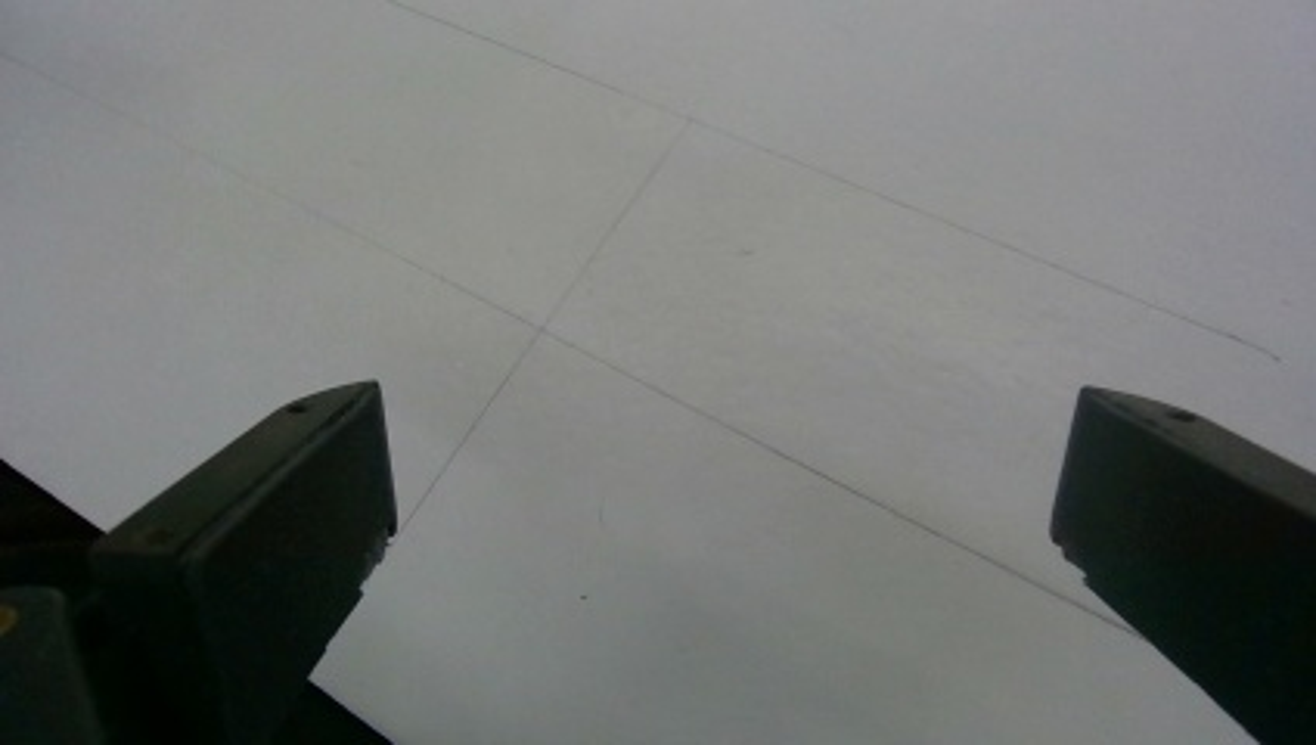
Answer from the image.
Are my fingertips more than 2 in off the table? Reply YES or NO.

YES

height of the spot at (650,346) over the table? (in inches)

0.0

